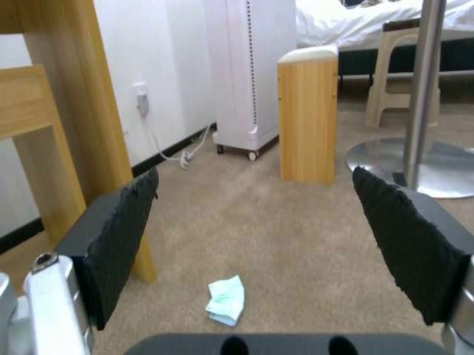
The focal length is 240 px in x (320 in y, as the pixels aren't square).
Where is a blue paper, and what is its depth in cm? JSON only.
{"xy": [225, 299], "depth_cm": 64.0}
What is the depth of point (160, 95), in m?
1.539
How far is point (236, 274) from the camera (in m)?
0.733
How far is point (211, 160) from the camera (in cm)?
147.9
